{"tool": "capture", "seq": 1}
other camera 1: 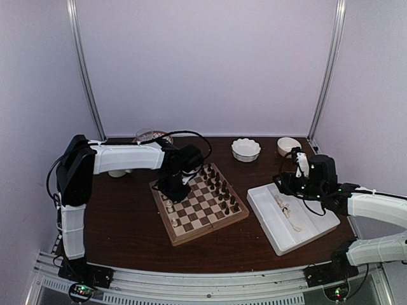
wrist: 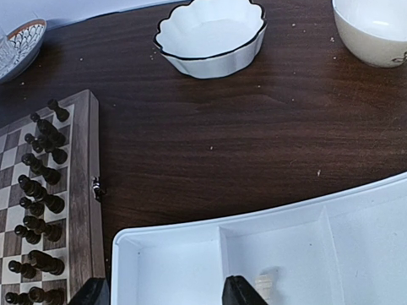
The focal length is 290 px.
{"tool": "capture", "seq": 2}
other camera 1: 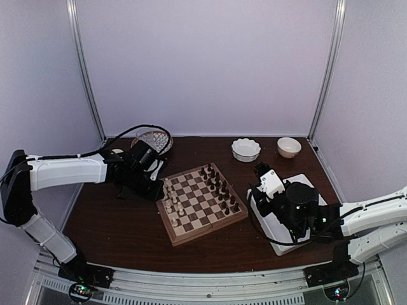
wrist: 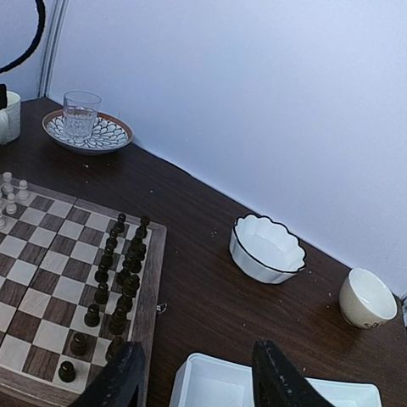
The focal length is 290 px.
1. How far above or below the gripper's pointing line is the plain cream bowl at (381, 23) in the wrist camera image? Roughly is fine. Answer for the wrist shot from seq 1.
Up: 4 inches
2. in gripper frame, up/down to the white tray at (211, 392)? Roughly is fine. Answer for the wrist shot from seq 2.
Down: 8 inches
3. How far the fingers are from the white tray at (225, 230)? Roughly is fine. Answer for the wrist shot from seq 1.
5 inches
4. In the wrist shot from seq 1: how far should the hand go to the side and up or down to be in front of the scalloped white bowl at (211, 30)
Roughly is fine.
Right: 3 inches / up: 3 inches
